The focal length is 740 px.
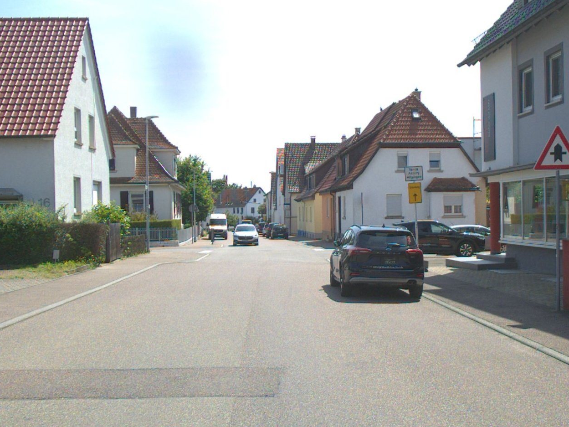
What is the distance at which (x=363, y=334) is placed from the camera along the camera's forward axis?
10.5 m

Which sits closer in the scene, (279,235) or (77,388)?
(77,388)

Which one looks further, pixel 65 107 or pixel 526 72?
pixel 65 107

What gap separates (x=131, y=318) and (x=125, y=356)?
3634mm

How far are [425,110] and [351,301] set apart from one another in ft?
114

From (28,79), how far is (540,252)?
19953 millimetres

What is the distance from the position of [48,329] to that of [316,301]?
5.44 m

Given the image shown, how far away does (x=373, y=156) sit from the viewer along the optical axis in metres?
46.5

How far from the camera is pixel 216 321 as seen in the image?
1199cm

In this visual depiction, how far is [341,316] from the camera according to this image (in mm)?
12426

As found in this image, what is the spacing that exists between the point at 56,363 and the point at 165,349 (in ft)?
4.58

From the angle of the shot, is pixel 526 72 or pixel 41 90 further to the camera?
pixel 41 90

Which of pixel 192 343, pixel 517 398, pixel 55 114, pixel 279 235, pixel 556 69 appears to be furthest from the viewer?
pixel 279 235

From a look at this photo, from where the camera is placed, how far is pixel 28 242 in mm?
24389

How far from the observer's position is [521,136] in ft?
71.1

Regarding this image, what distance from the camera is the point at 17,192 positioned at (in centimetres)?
2690

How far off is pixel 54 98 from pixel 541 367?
23779mm

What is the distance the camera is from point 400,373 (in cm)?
775

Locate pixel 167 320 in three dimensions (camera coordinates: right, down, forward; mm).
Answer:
(-1908, 1673, 12107)

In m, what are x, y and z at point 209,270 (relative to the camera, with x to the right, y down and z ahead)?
(-2.57, 1.85, 25.38)

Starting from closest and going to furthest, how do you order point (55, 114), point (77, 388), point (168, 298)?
point (77, 388)
point (168, 298)
point (55, 114)

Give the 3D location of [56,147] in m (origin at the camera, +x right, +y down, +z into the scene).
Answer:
(-8.24, -2.28, 27.08)

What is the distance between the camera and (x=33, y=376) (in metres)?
7.77
